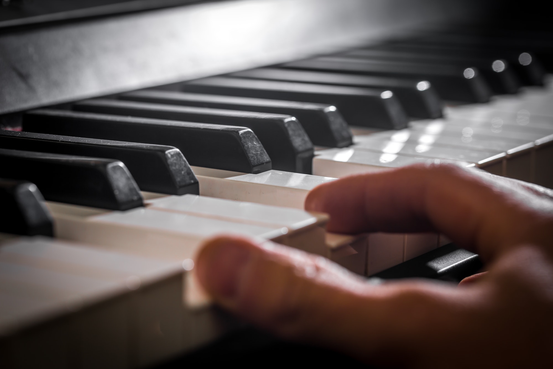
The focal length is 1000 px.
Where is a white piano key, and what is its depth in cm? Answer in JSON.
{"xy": [253, 216], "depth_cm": 26.3}
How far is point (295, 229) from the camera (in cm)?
25.4
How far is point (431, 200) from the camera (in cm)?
26.1
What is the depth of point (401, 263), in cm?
29.9
